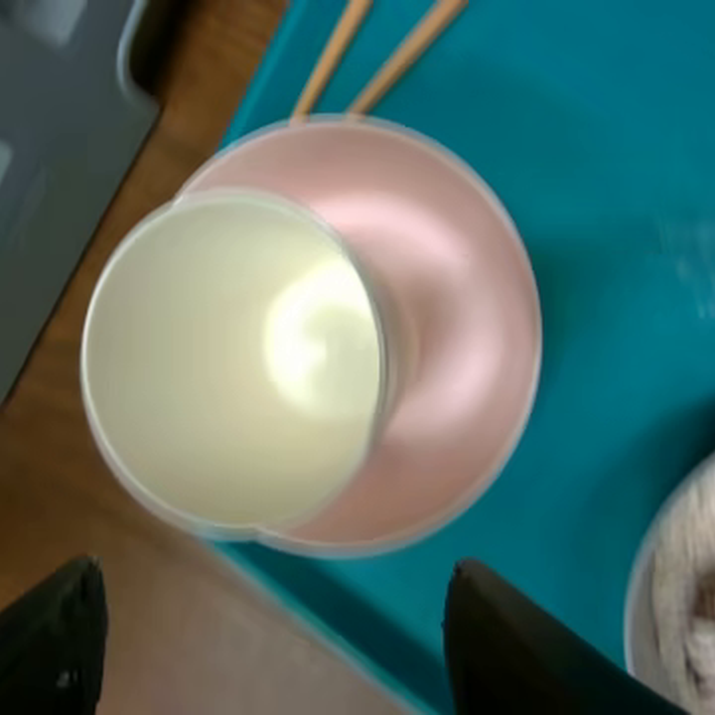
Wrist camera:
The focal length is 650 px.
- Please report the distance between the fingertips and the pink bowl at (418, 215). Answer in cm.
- 11.6 cm
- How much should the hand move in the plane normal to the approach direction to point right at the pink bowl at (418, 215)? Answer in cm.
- 3.9 cm to the right / 3.3 cm up
